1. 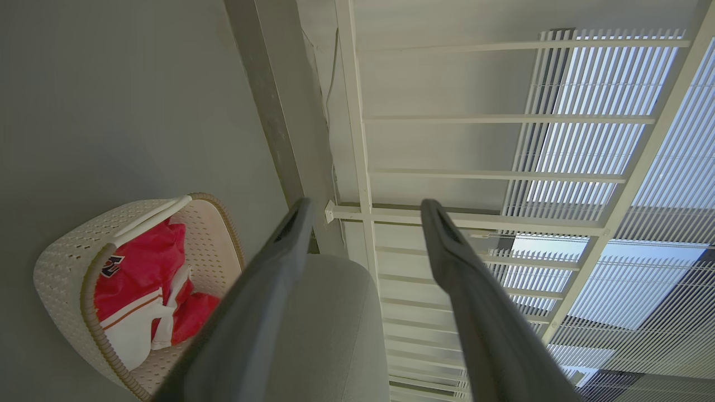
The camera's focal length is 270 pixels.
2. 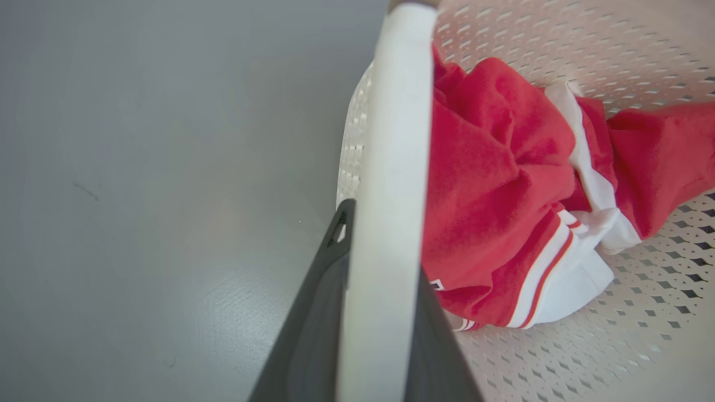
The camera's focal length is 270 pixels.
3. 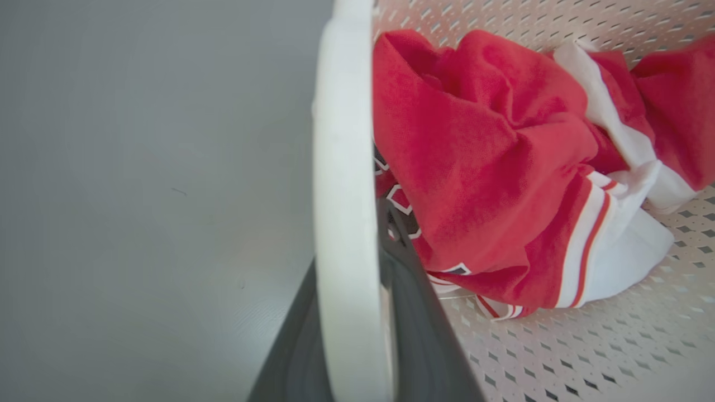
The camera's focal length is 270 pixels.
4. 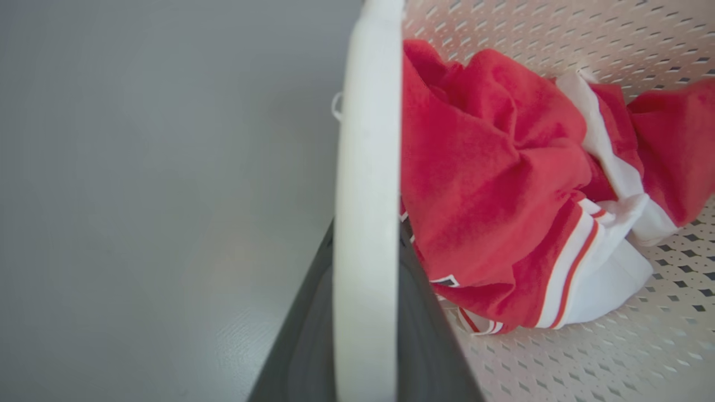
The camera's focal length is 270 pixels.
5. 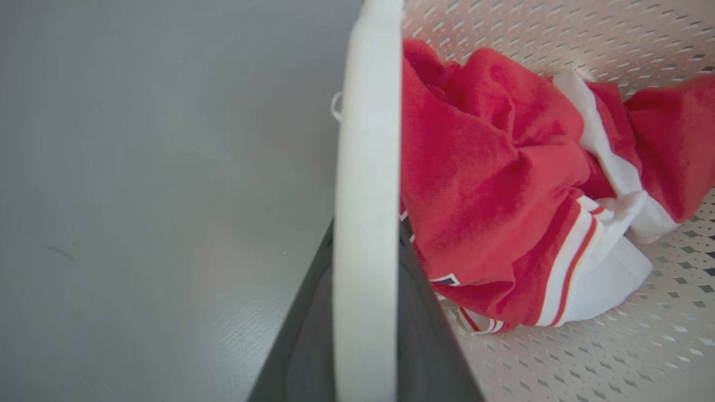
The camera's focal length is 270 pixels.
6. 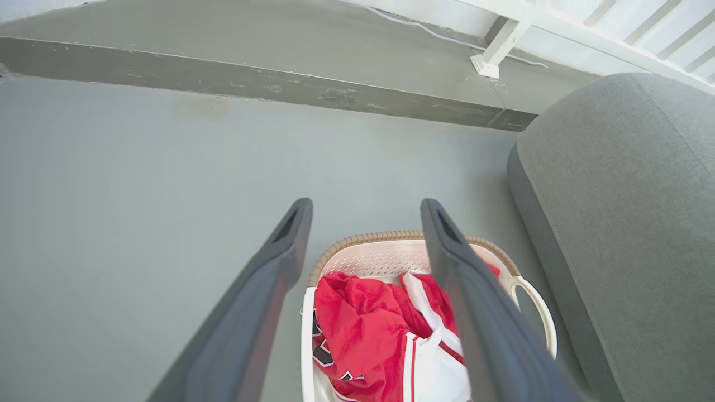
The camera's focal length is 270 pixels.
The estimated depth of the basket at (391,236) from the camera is 13.1 inches.
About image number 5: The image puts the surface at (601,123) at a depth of 5.9 inches.
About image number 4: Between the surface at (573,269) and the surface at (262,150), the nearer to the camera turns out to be the surface at (573,269).
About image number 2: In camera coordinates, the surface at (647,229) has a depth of 6.1 inches.
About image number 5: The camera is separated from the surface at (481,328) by 6.7 inches.
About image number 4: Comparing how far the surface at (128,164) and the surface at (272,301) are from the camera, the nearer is the surface at (128,164).
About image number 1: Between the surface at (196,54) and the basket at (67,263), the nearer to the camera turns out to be the basket at (67,263).
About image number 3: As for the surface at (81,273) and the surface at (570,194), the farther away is the surface at (81,273).
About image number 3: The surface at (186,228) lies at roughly 7.4 inches from the camera.
